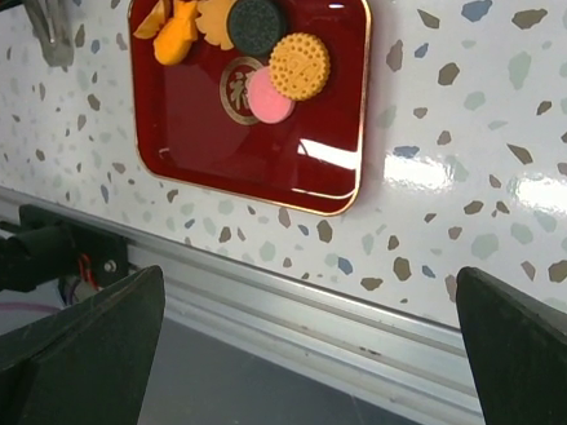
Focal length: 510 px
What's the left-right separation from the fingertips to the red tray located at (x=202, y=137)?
Around 10.0 centimeters left.

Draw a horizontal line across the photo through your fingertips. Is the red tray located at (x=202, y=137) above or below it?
The red tray located at (x=202, y=137) appears above the fingertips in the photo.

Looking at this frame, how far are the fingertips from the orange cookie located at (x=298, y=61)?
Something like 25.7 centimeters.

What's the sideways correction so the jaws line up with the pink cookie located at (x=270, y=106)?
3.3 centimeters left, approximately.

